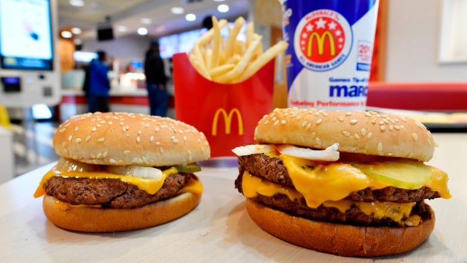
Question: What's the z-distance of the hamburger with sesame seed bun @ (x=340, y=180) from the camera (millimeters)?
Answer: 222 mm.

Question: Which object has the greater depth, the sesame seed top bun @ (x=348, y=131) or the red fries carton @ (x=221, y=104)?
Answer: The red fries carton.

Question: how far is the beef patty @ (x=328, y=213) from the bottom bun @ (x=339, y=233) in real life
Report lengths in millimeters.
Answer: 13 mm.

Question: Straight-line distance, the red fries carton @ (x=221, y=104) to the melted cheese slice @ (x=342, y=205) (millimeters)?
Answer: 198 mm.

